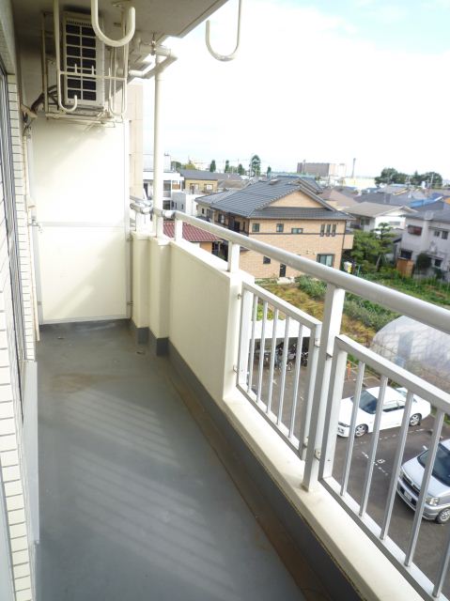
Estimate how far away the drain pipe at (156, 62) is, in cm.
345.6
